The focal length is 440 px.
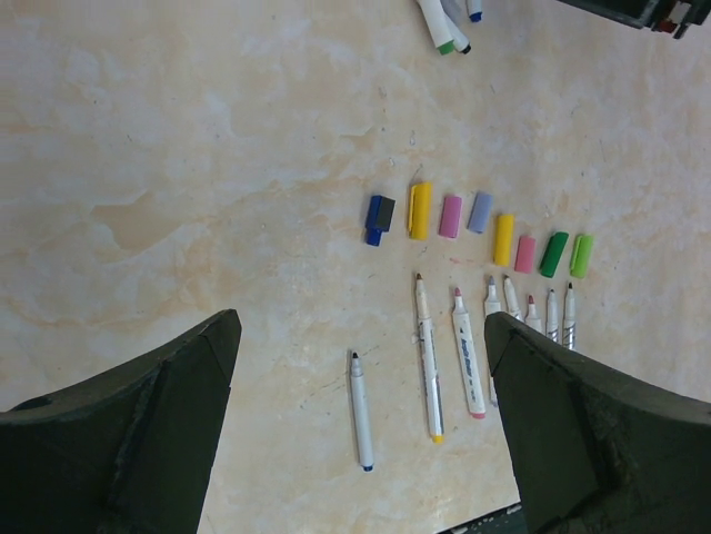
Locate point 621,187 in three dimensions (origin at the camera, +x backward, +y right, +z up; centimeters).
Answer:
(-43.9, 26.6, 8.2)

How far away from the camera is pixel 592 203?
16.42 inches

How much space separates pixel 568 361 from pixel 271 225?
20.1 centimetres

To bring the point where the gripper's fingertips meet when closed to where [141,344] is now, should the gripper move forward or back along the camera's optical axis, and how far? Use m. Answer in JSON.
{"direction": "forward", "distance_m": 0.086}

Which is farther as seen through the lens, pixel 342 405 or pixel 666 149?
pixel 666 149

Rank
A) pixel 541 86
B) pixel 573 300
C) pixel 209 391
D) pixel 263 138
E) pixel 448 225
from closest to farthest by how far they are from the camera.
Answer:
1. pixel 209 391
2. pixel 263 138
3. pixel 448 225
4. pixel 541 86
5. pixel 573 300

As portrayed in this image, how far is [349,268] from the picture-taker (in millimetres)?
294

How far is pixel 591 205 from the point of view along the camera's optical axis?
416mm

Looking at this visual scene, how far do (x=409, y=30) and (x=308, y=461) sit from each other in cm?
30.5

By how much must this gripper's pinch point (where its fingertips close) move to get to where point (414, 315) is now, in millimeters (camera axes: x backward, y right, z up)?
(-175, 39, -16)

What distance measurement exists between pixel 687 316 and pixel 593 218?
22.6cm

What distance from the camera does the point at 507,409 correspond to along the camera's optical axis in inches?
4.97

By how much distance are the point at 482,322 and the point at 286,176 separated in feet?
0.653

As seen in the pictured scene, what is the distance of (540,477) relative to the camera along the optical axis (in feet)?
0.339

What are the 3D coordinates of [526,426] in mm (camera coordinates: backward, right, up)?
(-112, 43, -41)

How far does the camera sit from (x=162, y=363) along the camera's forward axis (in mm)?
98

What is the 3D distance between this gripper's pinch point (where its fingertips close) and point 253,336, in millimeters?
136

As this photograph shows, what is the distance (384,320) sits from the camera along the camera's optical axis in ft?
1.021

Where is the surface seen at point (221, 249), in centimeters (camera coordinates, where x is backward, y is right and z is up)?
(-25.2, -8.1, 1.0)

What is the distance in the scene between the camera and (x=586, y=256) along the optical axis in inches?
15.86

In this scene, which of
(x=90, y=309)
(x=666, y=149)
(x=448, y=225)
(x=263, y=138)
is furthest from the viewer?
(x=666, y=149)

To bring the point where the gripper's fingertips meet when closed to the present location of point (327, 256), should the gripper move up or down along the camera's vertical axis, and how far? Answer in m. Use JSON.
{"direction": "up", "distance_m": 0.026}

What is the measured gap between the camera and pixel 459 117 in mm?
330

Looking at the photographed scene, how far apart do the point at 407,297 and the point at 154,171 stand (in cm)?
18.4

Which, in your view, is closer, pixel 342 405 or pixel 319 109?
pixel 319 109

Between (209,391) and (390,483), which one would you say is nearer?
(209,391)

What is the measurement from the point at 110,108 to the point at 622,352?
0.505 m
